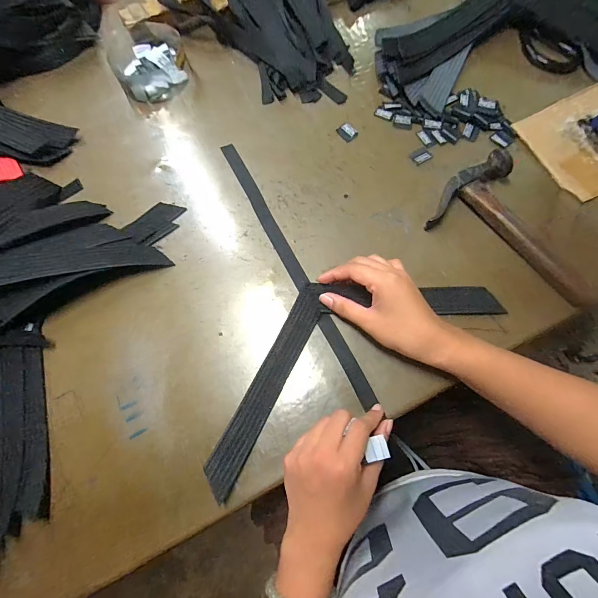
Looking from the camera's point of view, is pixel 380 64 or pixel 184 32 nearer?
pixel 380 64

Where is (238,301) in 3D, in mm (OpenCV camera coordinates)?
(-67, 2, 376)

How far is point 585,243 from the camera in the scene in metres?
0.381

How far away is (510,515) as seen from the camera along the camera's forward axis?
9.21 inches

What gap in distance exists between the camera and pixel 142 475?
330 mm

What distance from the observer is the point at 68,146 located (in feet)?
1.461

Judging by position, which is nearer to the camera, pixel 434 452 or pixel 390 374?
pixel 390 374

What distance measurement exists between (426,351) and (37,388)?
390 millimetres

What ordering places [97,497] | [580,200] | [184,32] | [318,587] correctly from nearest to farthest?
[318,587] < [97,497] < [580,200] < [184,32]

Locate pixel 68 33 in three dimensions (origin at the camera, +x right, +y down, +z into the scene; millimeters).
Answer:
(-324, -373, 475)

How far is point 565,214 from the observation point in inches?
15.64

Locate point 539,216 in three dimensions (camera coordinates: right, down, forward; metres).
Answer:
(0.282, -0.097, 0.397)

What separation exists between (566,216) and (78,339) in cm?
57.1

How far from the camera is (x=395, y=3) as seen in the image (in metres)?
0.510

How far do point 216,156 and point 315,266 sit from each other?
0.196 metres

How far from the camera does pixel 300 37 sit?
465 millimetres

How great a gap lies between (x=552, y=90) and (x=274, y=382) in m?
0.533

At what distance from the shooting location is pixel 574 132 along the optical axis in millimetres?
419

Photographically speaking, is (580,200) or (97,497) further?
(580,200)

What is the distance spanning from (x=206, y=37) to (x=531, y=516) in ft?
2.185

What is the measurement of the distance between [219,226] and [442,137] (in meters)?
0.302

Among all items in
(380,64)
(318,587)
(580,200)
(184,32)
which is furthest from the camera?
(184,32)

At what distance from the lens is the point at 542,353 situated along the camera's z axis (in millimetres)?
739
